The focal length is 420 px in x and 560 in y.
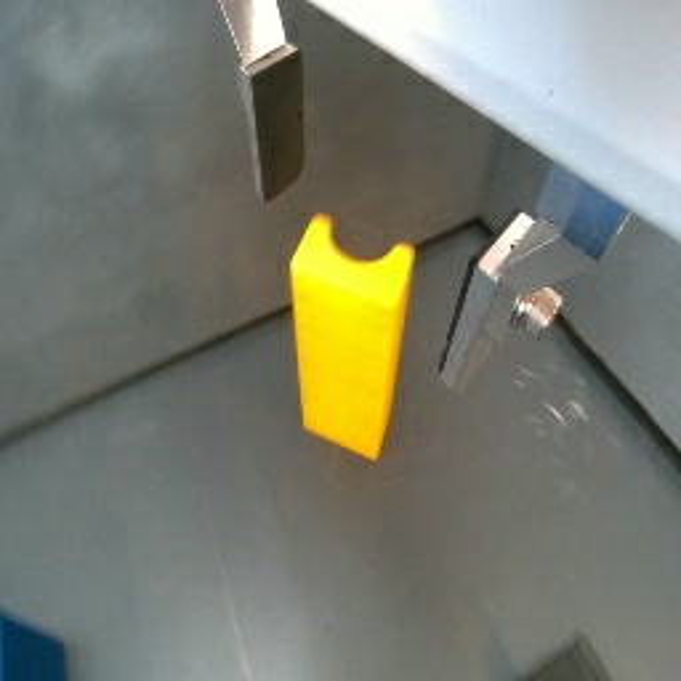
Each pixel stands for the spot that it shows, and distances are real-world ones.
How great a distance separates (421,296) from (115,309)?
0.21 metres

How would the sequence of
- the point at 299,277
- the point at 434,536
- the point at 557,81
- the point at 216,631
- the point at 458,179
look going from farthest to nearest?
the point at 458,179
the point at 434,536
the point at 216,631
the point at 299,277
the point at 557,81

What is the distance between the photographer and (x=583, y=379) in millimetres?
271

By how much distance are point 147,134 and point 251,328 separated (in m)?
0.11

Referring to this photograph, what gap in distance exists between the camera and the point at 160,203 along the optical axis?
25.8 cm

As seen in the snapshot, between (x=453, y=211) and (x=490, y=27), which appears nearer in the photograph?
(x=490, y=27)

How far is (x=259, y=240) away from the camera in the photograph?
0.28 m

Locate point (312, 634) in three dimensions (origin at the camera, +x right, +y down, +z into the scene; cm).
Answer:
(-1.0, 10.6, 20.1)

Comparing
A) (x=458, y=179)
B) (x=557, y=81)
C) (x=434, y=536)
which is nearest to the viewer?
(x=557, y=81)

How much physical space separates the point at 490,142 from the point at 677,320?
0.16m

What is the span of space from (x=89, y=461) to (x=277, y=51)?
0.21 metres

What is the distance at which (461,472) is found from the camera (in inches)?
9.46

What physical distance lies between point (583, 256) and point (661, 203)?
25 millimetres

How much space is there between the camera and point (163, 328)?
0.27 m

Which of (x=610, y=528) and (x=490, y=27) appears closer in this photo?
(x=490, y=27)

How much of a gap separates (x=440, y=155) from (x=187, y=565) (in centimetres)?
26.8

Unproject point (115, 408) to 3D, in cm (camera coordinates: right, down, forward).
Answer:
(-13.7, 3.1, 26.1)

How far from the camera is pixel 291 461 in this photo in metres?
0.24

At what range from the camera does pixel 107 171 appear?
24.7 centimetres

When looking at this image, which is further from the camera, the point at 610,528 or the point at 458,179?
the point at 458,179

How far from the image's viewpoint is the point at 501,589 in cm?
21.0

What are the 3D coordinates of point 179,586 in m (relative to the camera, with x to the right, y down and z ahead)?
(-0.078, 0.093, 0.211)

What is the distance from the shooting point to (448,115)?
1.023 ft
